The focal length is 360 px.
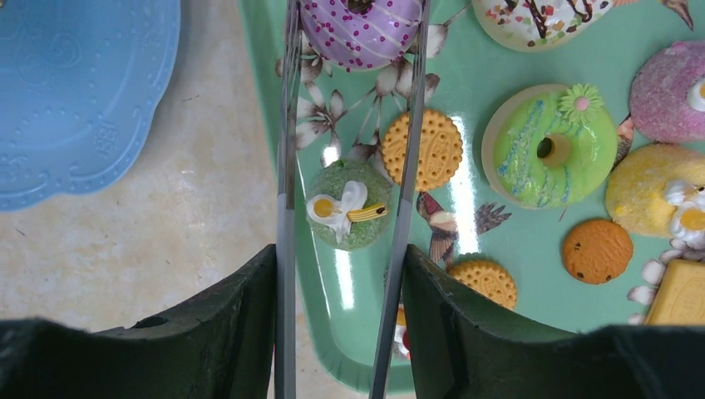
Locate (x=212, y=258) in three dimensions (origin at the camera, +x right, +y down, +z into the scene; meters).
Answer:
(-0.101, 0.041, 0.257)

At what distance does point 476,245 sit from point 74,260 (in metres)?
0.291

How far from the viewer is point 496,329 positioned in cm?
6.9

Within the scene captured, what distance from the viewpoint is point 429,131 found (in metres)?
0.208

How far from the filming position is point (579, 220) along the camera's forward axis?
0.741 feet

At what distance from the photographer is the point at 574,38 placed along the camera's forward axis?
20.0 centimetres

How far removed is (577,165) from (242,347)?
19.2 centimetres

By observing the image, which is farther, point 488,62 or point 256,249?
point 256,249

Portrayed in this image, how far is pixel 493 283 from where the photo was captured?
0.752 ft

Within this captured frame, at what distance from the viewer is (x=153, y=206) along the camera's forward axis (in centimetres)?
25.0

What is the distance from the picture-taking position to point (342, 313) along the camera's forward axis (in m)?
0.256

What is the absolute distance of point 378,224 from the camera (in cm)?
20.8

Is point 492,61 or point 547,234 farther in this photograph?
point 547,234

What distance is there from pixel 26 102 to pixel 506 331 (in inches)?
12.17

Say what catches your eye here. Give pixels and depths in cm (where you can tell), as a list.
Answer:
- white flower (349,212): 20.2 cm
- purple sprinkled donut (362,29)
- green floral tray (515,237): 23.2 cm

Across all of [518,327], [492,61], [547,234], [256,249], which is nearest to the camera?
[518,327]

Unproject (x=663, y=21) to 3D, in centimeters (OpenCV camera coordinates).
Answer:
(17.0, -9.9, 19.5)

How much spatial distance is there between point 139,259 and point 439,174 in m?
0.221
